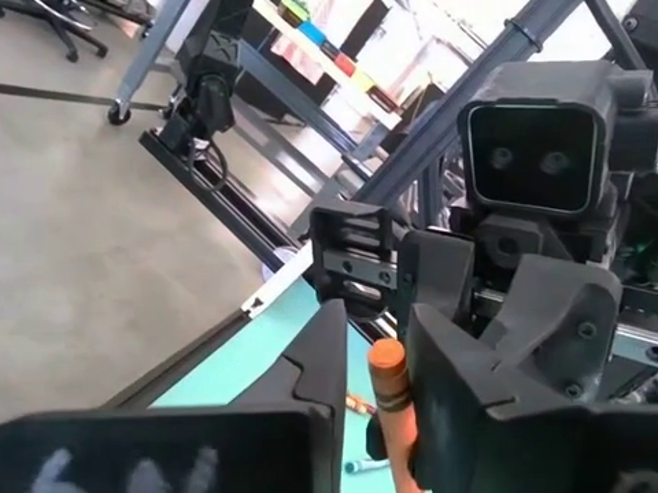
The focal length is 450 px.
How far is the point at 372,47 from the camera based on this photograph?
2.613m

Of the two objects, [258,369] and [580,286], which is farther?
[258,369]

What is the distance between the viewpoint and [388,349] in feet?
0.307

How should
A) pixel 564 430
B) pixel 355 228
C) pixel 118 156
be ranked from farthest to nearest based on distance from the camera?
pixel 118 156 > pixel 355 228 > pixel 564 430

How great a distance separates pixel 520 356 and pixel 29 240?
1.515 meters

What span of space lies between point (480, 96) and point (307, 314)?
1.382 ft

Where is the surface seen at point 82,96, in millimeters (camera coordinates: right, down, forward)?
(-1195, -728, 2172)

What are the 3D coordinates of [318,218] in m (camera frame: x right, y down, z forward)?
(-0.005, -0.013, 0.209)

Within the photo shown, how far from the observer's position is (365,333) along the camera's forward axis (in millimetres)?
590

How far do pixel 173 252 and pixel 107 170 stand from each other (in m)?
0.479

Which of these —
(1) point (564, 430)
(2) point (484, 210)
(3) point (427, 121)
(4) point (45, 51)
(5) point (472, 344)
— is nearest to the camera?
(1) point (564, 430)

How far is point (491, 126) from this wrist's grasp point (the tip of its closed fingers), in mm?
95

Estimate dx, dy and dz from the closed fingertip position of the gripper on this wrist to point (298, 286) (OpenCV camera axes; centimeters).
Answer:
(-5.1, 3.4, 47.9)

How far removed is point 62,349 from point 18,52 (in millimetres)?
1705

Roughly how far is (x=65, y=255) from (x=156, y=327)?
354 mm

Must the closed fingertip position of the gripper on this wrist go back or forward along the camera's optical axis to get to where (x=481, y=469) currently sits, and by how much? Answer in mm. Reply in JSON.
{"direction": "back", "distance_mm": 50}

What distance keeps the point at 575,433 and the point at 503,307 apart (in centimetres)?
10.8

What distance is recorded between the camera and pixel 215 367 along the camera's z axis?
37.4cm

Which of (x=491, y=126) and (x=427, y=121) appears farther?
(x=427, y=121)

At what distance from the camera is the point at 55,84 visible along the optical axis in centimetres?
208.6

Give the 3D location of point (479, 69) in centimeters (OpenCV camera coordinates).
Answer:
(15.3, -18.1, 45.7)

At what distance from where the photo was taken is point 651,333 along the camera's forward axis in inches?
5.72

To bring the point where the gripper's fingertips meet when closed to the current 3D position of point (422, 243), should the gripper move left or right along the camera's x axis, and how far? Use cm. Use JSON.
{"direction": "right", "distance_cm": 2.4}

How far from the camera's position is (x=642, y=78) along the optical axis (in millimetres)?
149

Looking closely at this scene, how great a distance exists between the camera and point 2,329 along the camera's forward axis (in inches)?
41.79

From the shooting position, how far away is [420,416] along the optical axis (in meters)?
0.085

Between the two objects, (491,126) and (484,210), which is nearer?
(491,126)
